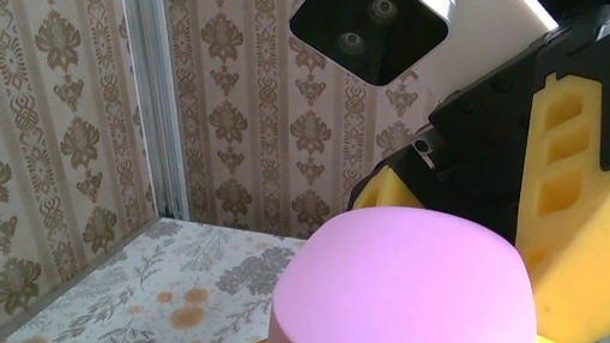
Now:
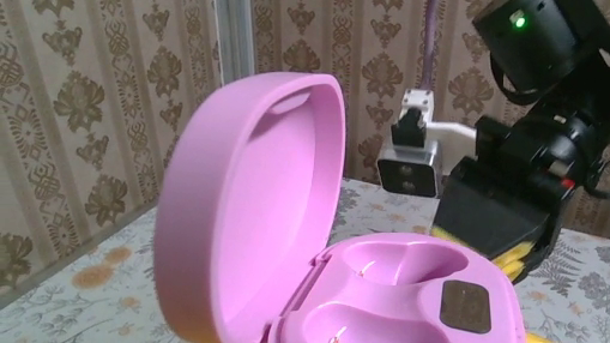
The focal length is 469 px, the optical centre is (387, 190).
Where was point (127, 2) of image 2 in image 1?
[35, 75]
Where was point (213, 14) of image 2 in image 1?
[132, 80]
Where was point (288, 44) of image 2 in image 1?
[213, 106]
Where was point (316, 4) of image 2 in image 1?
[240, 66]
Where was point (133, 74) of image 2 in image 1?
[44, 149]
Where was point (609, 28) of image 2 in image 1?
moved
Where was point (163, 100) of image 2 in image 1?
[80, 171]
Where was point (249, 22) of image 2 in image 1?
[171, 85]
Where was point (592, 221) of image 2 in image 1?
hidden
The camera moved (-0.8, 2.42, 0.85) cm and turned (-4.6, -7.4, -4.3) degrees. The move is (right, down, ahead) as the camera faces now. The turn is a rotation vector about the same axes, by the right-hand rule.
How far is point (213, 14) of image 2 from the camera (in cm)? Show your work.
In image 1: (132, 80)
Lens distortion: small
Without the rotation = (132, 80) rotated by (4.6, 7.4, 4.3) degrees = (211, 31)
Shift in y = 31 - 14 = 17 px
Pixels from centre = 31 - 190 = -159 px
Depth = (focal length × move down - pixels from centre × move ahead) / shift = (469 × 2.42 - (-159) × 0.85) / 17 = (1134.98 - (-135.15)) / 17 = 1270.13 / 17 = 74.7 cm
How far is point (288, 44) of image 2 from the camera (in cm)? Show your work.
In image 1: (213, 106)
Lens distortion: small
Without the rotation = (213, 106) rotated by (4.6, 7.4, 4.3) degrees = (285, 60)
Shift in y = 60 - 44 = 16 px
Pixels from centre = 60 - 190 = -130 px
Depth = (focal length × move down - pixels from centre × move ahead) / shift = (469 × 2.42 - (-130) × 0.85) / 16 = (1134.98 - (-110.5)) / 16 = 1245.48 / 16 = 77.8 cm
